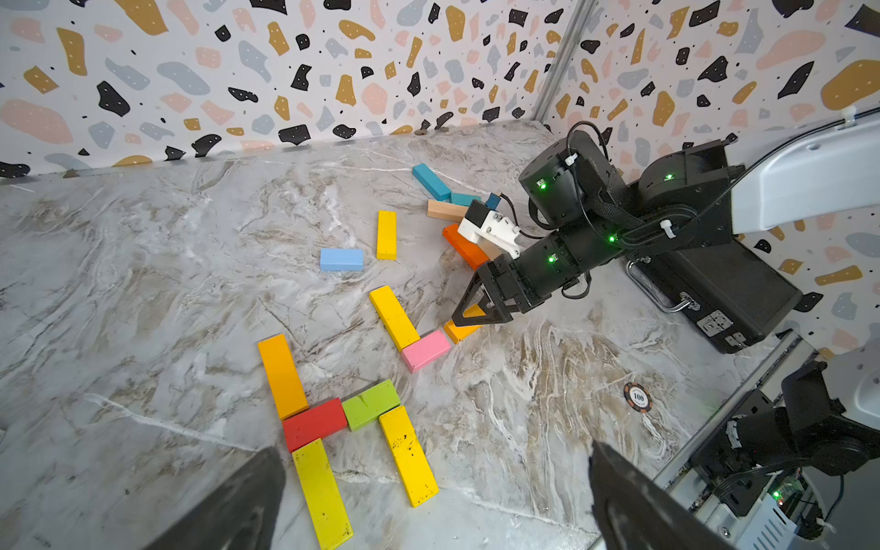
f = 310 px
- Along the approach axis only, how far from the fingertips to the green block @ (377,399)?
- around 19.4 centimetres
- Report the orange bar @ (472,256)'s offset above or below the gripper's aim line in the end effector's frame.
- down 9.7 centimetres
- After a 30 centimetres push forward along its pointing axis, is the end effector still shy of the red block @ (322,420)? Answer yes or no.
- no
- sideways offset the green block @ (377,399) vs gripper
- left 6.4 centimetres
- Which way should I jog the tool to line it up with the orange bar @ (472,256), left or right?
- right
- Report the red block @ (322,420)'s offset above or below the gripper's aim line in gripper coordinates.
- down 17.8 centimetres
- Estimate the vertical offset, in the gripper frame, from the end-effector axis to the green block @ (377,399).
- down 17.6 centimetres
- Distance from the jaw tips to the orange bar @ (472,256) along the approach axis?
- around 40.1 centimetres
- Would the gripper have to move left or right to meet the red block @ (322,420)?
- left
